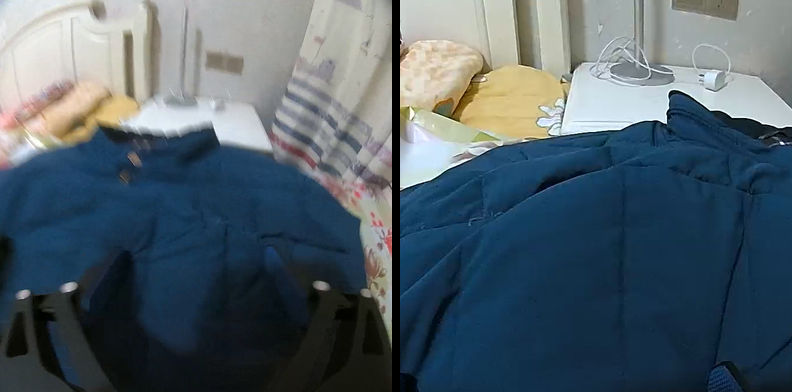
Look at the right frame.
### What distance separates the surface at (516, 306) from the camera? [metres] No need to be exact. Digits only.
0.10

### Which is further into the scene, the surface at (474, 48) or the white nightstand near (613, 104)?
surface at (474, 48)

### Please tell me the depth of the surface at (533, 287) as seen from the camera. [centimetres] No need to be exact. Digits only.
11

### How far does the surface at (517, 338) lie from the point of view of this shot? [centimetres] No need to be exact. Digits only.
10

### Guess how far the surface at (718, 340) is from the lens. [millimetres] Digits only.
107

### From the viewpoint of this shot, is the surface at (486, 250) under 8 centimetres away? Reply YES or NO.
NO

